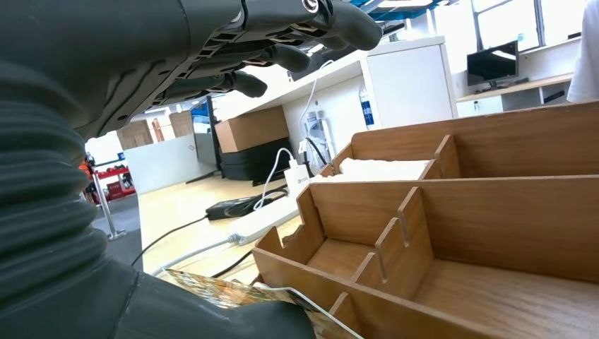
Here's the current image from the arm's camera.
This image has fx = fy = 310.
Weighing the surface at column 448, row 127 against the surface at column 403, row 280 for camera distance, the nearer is the surface at column 403, row 280.
